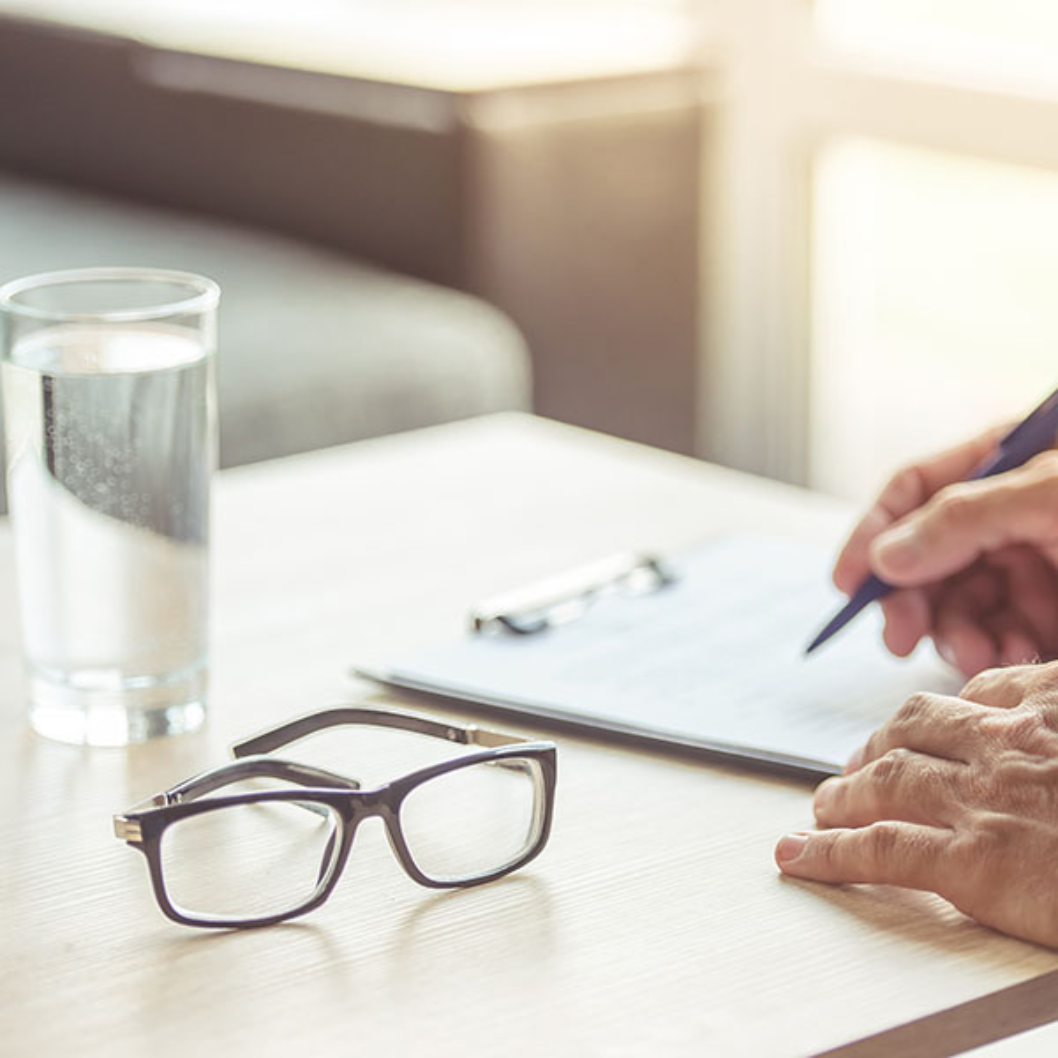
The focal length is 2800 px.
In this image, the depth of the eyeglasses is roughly nine hundred six millimetres.
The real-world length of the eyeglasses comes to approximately one hundred thirty-eight millimetres.
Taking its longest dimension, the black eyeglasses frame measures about one hundred thirty-seven millimetres.
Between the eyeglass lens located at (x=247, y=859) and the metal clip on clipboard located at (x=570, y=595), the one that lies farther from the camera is the metal clip on clipboard.
